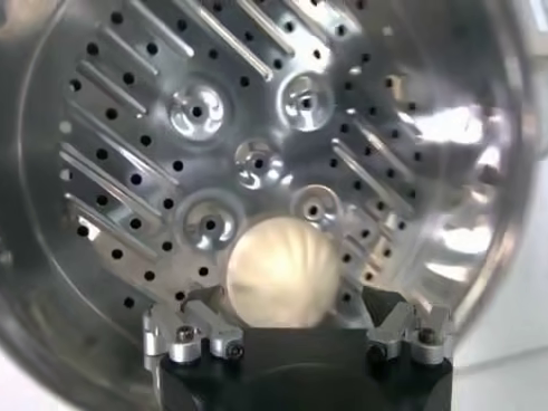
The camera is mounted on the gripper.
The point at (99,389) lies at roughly 21.6 centimetres from the camera.
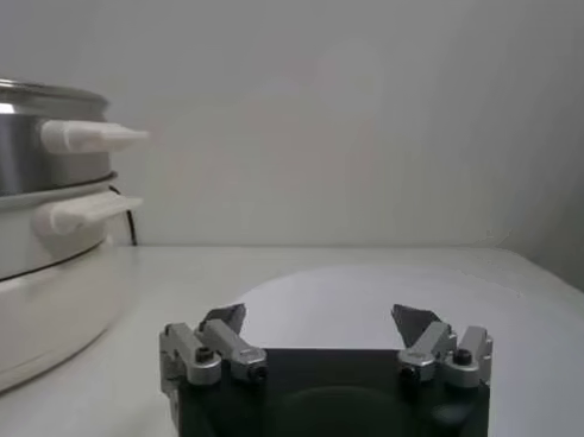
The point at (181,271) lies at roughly 55.2 centimetres from the camera.
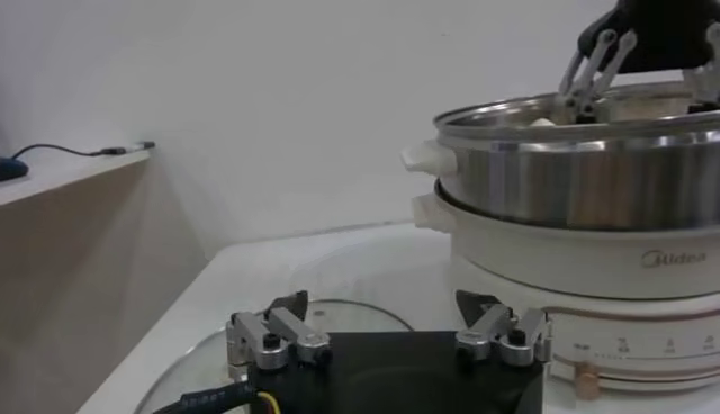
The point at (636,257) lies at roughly 25.3 centimetres from the camera.
